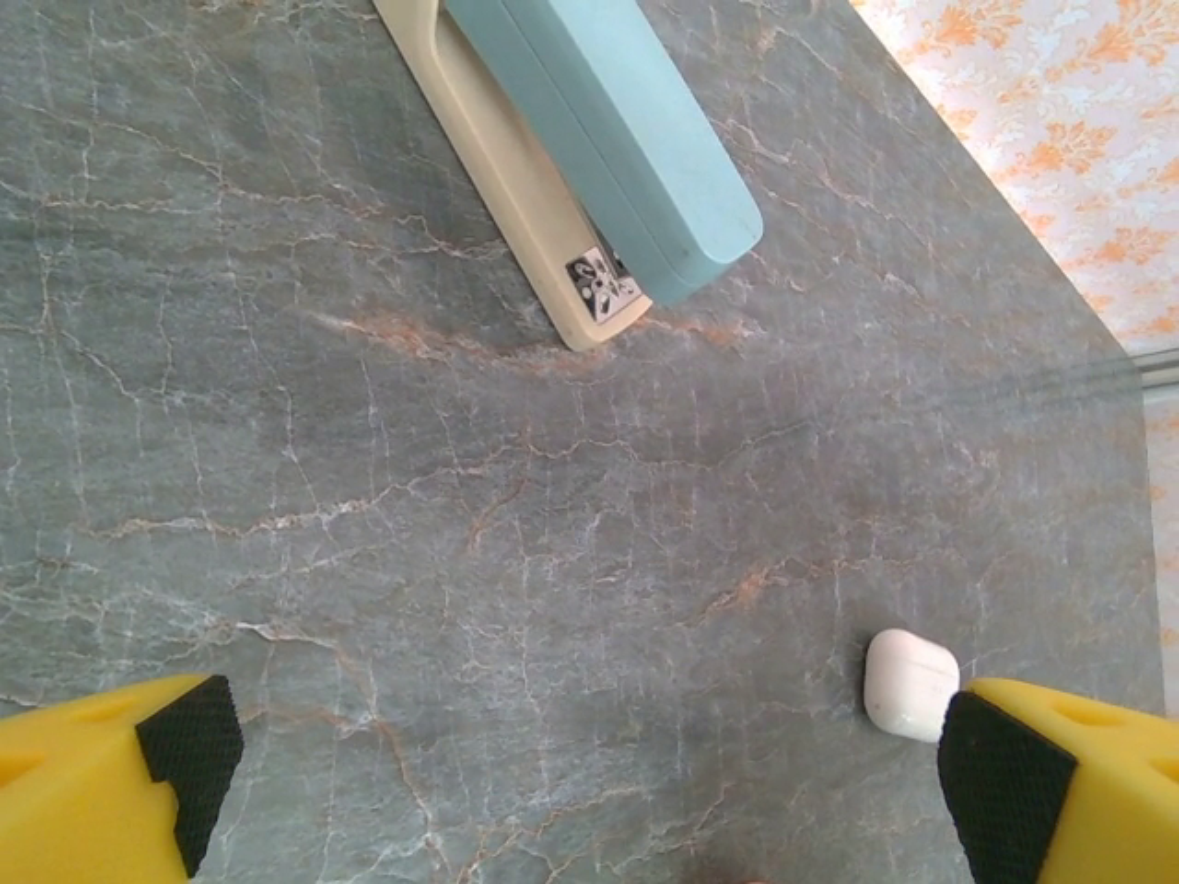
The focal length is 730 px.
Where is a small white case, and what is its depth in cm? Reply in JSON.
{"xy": [912, 682], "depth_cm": 31.2}
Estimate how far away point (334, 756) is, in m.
0.176
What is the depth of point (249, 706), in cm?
16.5
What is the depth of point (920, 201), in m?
0.432
